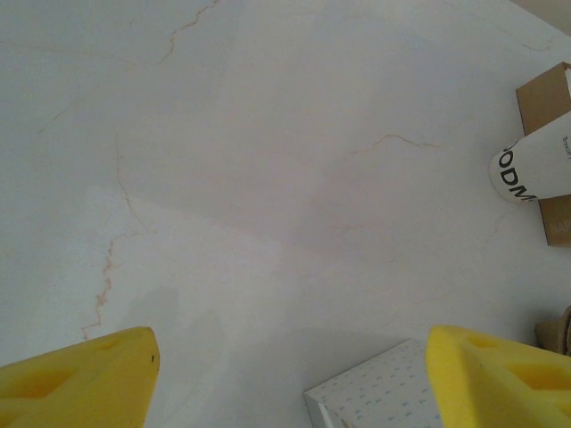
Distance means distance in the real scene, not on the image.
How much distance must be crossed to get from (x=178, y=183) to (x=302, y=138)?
0.118m

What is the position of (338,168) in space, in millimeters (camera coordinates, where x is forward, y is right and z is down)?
(327, 49, -42)

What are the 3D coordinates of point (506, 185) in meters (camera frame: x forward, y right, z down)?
(0.376, 0.238, -0.030)

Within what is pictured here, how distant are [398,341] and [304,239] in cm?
12.2

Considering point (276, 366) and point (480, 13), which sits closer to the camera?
point (276, 366)

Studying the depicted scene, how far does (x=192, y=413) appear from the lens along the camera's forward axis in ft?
0.784

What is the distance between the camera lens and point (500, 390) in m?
0.062

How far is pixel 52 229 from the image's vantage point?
23.8 centimetres

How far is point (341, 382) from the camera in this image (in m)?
0.263

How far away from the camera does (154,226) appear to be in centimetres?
26.0

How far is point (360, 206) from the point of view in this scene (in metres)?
0.325

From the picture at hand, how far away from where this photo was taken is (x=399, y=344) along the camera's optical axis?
30.4 cm

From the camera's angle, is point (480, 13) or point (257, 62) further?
point (480, 13)

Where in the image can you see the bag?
(375, 396)

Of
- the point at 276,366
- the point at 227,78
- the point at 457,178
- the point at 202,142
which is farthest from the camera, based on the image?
the point at 457,178

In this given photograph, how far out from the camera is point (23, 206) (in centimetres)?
23.5

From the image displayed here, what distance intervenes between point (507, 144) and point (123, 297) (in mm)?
438

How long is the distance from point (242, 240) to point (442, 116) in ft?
0.884
